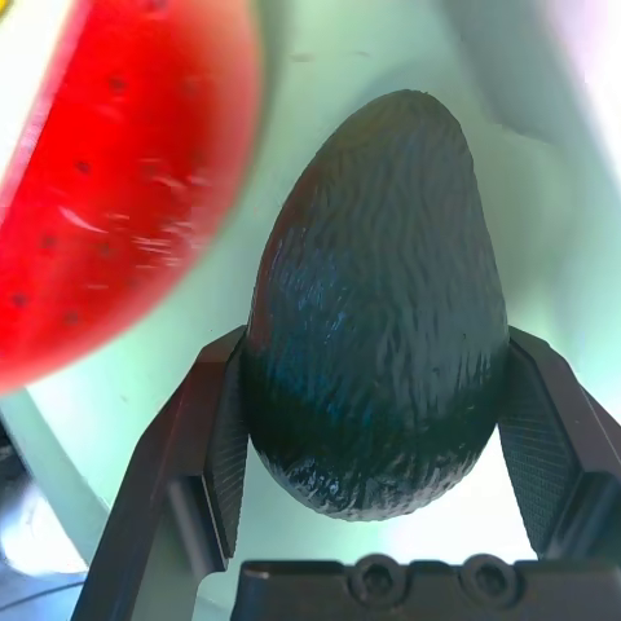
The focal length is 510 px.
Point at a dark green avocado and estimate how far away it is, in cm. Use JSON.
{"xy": [375, 348], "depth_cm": 8.6}
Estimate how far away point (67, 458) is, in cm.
18.7
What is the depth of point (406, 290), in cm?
8.6
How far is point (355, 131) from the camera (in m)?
0.096
